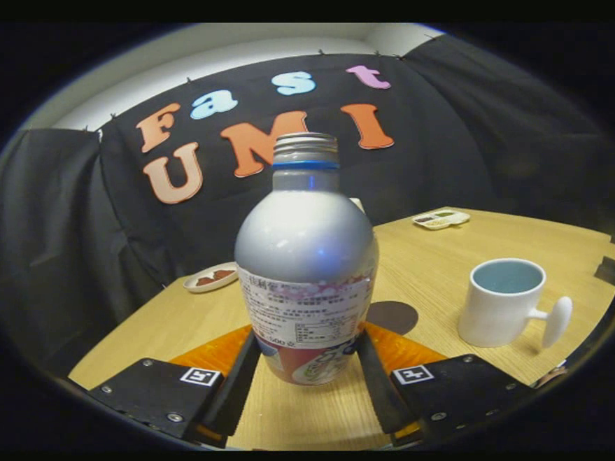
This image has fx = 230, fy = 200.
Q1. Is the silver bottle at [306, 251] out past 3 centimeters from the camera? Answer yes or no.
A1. yes

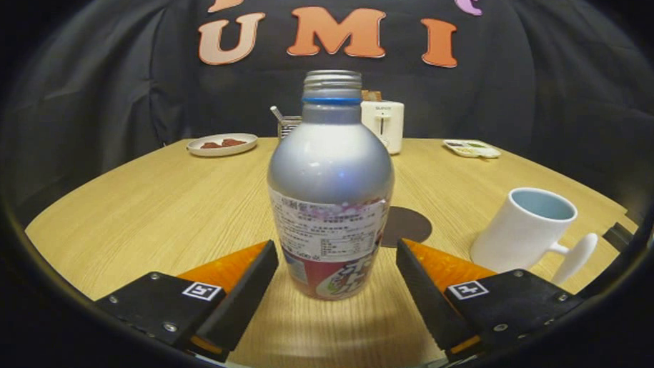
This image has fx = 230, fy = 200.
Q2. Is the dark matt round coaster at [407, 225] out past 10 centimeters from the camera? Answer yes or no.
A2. yes

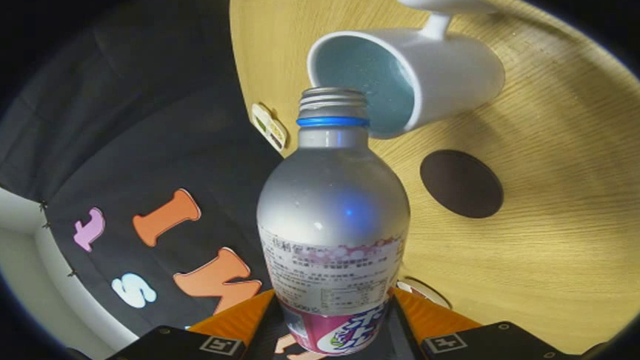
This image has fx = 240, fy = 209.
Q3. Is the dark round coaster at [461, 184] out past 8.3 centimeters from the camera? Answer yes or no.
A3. yes

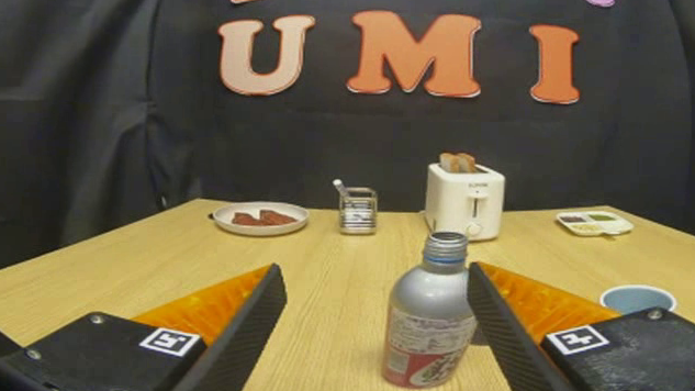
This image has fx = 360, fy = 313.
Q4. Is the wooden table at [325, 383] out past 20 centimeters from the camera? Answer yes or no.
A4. yes

